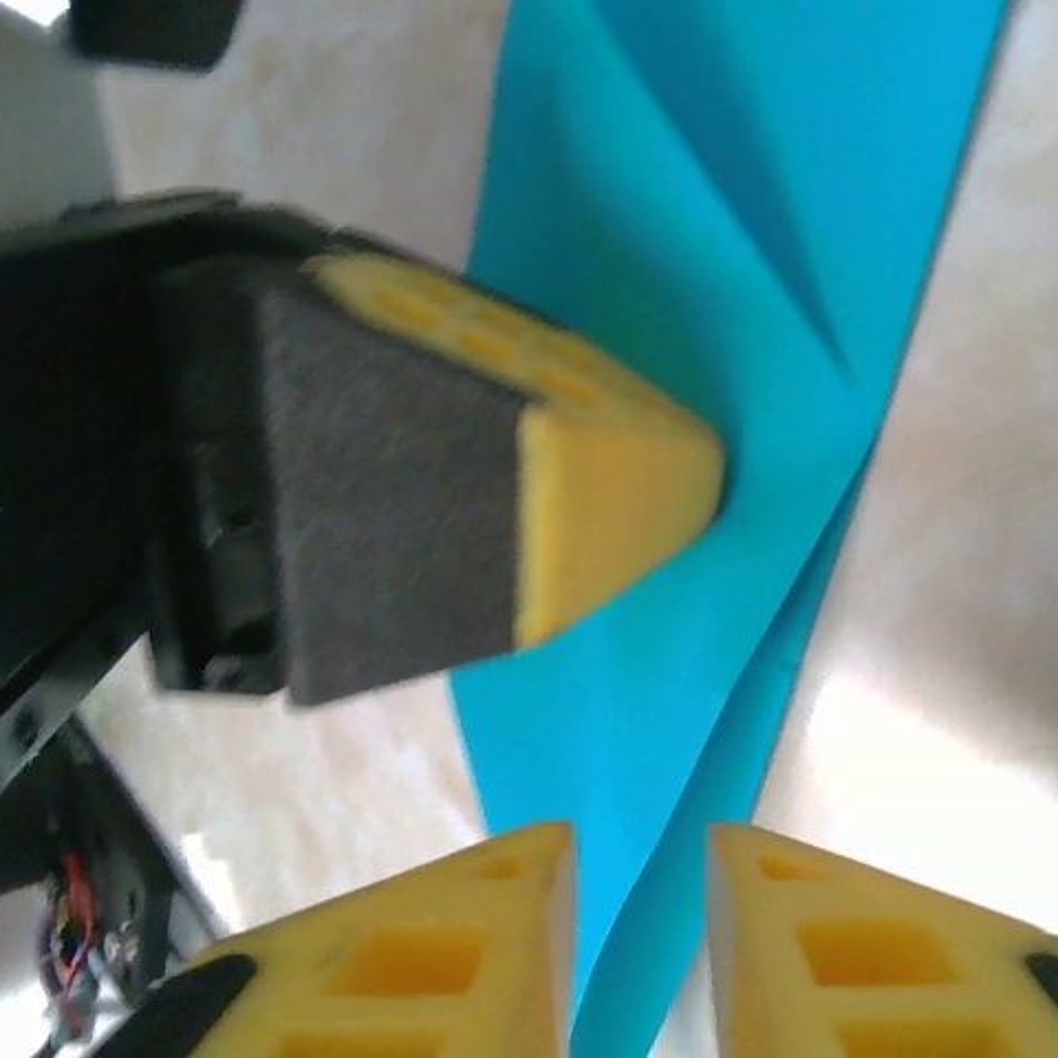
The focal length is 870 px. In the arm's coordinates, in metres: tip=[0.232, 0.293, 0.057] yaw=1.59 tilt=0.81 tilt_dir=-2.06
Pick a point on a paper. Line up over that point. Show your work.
Paper: at (750, 221)
Where the gripper would land: (856, 756)
Gap right in the image ≈ -0.018 m
Gap up in the image ≈ 0.080 m
Image right, in the arm's axes = (cos(yaw), sin(yaw)) = (cos(1.59), sin(1.59)) = (-0.019, 1.000)
Image up, in the arm's axes = (-sin(yaw), cos(yaw)) = (-1.000, -0.019)
Move = gap right * image right + gap up * image up = -0.018 * (-0.019, 1.000) + 0.080 * (-1.000, -0.019) = (-0.080, -0.020) m
Goal = tip + move = (0.232, 0.293) + (-0.080, -0.020) = (0.152, 0.273) m
Distance to move = sqrt((-0.080)^2 + (-0.020)^2) = 0.082 m
Already lined up (within 0.02 m)? 0.082 >= 0.02, so no
